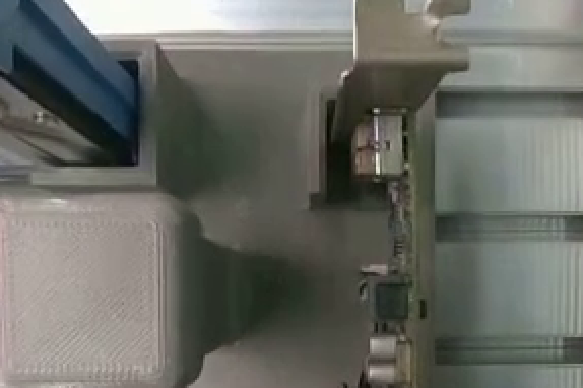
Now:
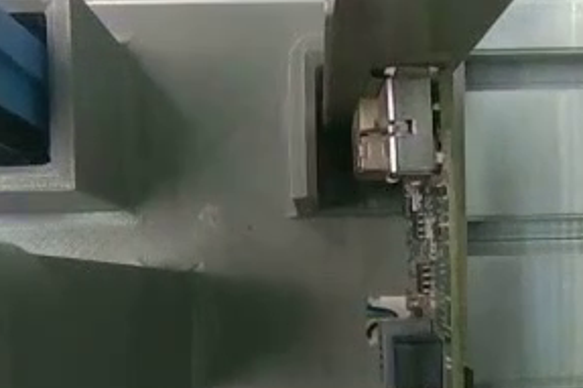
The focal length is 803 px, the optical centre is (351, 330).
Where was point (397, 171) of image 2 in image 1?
[380, 174]
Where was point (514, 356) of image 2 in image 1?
[471, 318]
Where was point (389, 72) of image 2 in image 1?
[375, 111]
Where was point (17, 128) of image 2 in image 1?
[113, 141]
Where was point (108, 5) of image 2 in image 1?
[171, 48]
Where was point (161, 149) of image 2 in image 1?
[209, 157]
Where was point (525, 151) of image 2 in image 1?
[481, 163]
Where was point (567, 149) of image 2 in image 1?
[513, 162]
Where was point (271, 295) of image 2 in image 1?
[288, 268]
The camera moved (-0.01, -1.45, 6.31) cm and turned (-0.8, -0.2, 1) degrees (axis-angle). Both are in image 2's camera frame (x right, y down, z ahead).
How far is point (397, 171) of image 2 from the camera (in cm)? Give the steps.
Same point in image 1: (380, 174)
Lens distortion: small
Without the rotation = (380, 174) rotated by (0.8, 0.2, -1) degrees = (380, 162)
Disparity in x = 380 - 397 = -17 px
Pixels from centre = 380 - 351 = 29 px
Depth = (focal length * move right - pixels from centre * move ahead) / disparity = (803 * (-0.01) - 29 * 6.31) / (-17) = (-8.03 - 182.99) / (-17) = -191.02 / (-17) = 11.2 cm
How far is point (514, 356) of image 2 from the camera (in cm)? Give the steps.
Same point in image 1: (471, 318)
Lens distortion: small
Without the rotation = (471, 318) rotated by (0.8, 0.2, -1) degrees = (474, 305)
Disparity in y = 305 - 356 = -51 px
Pixels from centre = 305 - 330 = -25 px
Depth = (focal length * move down - pixels from centre * move ahead) / disparity = (803 * (-1.45) - (-25) * 6.31) / (-51) = (-1164.35 - (-157.75)) / (-51) = -1006.6 / (-51) = 19.7 cm
